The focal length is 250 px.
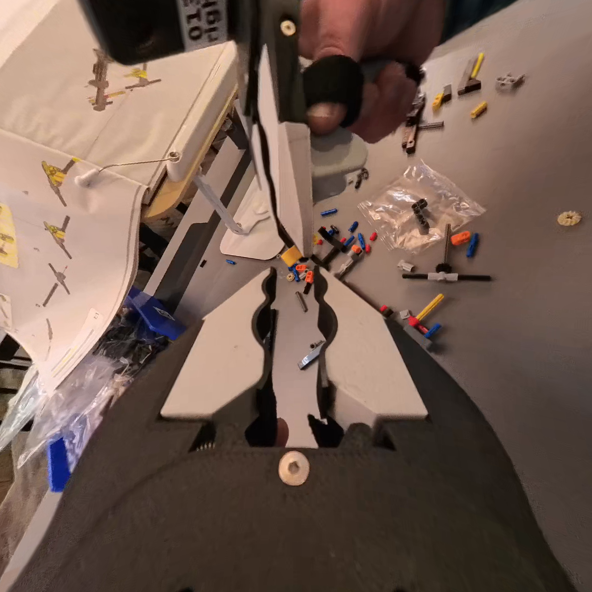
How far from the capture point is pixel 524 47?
288mm

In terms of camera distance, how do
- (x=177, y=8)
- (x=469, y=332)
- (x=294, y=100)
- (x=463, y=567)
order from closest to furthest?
(x=463, y=567) < (x=294, y=100) < (x=177, y=8) < (x=469, y=332)

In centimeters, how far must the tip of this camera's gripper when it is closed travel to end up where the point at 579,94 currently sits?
33.2

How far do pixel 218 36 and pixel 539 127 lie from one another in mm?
302

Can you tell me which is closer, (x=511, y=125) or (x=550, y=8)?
(x=511, y=125)

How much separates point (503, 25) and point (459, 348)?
1.394 ft

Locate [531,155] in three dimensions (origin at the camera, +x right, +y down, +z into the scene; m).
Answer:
(0.226, -0.135, 0.238)

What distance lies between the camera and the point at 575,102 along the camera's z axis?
0.23m

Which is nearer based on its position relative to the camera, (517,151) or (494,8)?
(494,8)

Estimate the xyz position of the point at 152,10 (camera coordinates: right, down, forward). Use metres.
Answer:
(-0.078, -0.155, 0.134)

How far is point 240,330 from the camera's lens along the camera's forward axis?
0.09 metres

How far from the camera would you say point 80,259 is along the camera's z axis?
0.920 ft

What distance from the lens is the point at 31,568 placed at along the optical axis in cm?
4.1

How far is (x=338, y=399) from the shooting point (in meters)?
0.07

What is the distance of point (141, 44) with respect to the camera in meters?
0.14

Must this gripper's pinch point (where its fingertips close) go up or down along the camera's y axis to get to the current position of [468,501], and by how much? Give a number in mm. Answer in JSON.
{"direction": "down", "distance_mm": 53}

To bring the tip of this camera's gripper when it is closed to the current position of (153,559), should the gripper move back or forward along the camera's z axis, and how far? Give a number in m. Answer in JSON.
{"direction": "back", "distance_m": 0.113}

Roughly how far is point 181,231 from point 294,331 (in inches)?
18.39

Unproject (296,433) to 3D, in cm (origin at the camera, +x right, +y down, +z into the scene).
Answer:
(0.0, 14.3, 25.8)

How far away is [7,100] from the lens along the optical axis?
0.837 feet

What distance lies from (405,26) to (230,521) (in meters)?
0.23

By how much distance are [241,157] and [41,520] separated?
84.9cm

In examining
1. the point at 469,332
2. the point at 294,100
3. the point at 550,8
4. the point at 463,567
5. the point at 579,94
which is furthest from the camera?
the point at 550,8

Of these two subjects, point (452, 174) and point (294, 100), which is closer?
point (294, 100)

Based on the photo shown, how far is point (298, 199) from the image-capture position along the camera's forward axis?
0.13 m

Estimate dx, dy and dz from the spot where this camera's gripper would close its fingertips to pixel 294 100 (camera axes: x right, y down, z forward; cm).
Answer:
(-0.1, -7.7, -3.4)

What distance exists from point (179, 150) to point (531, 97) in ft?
1.23
